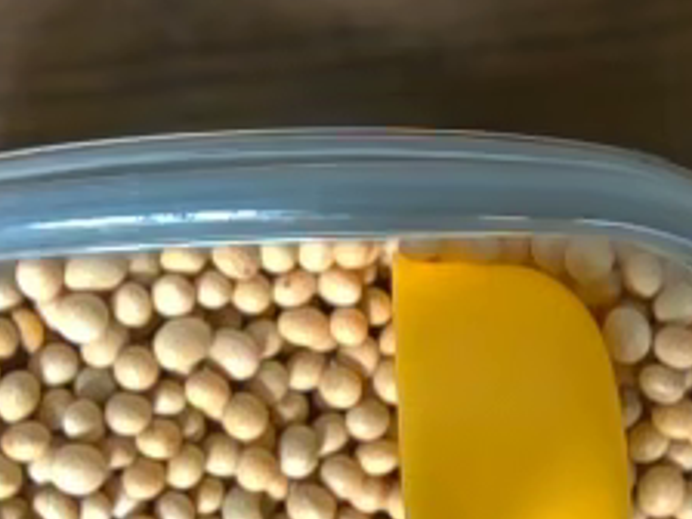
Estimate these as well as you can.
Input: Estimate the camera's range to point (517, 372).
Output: 0.130 m
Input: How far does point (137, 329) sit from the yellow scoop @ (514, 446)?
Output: 0.055 m
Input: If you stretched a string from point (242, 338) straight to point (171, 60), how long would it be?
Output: 0.066 m
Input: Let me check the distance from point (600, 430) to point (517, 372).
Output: 0.014 m
